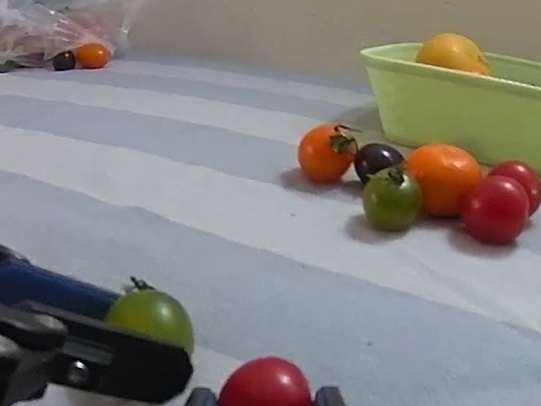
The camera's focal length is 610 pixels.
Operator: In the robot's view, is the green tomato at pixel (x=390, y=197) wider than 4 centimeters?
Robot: no
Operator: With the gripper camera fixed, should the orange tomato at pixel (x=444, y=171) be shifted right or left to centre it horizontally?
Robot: left
